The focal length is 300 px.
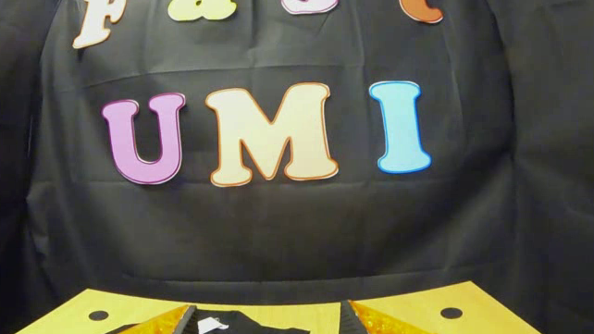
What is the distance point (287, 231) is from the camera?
2.806 ft

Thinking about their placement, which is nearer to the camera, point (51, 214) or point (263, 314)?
point (263, 314)

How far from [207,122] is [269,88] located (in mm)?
209

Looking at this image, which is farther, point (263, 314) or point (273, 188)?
point (273, 188)

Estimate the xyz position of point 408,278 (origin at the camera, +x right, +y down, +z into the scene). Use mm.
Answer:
(377, 397, 891)

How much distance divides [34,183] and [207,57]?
0.759 m

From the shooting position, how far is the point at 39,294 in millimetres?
676

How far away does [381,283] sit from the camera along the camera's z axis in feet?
2.907

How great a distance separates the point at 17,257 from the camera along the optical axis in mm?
620

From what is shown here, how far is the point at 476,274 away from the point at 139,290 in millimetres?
1177

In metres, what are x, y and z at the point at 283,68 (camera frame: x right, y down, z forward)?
(-0.032, -0.328, 0.855)

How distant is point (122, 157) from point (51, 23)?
726mm

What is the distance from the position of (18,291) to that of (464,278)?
1.534 m

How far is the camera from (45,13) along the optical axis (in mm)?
716

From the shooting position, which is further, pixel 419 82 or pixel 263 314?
pixel 419 82

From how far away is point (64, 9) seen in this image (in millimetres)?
755

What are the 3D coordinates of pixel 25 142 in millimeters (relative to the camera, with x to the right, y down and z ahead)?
(-900, -126, 718)

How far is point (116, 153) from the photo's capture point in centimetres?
81.9

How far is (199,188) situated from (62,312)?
0.560 m

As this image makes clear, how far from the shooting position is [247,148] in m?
0.842

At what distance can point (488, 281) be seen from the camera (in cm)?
89.3
